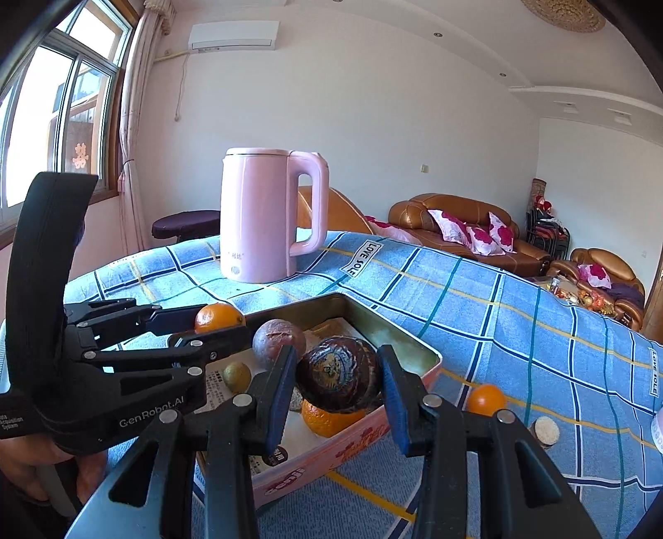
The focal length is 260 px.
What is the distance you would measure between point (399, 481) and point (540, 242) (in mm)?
3958

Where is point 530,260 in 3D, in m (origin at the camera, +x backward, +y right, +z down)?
(-2.316, 2.282, -0.295)

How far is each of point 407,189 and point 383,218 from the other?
431 mm

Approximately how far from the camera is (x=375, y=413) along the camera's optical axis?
0.14 meters

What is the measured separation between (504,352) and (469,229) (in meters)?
2.39

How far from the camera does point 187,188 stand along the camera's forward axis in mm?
1856

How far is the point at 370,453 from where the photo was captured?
6.28 inches

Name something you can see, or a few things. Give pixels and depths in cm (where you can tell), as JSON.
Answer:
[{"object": "dark brown passion fruit", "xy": [338, 373], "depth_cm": 10.3}, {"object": "purple passion fruit", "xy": [279, 342]}, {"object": "small round jar", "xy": [545, 431]}]

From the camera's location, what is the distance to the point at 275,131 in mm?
1900

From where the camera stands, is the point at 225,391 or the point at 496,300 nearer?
the point at 225,391

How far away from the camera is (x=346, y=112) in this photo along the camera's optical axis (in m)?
2.00

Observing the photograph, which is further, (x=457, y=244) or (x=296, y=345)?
(x=457, y=244)

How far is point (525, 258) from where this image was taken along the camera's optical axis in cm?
233.7

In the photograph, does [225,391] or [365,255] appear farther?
[365,255]

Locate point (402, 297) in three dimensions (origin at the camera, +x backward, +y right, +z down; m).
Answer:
(-0.370, 0.102, 0.018)

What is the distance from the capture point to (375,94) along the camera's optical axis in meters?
1.98

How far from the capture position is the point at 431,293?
1.199 feet

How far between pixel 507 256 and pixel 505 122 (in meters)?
2.17
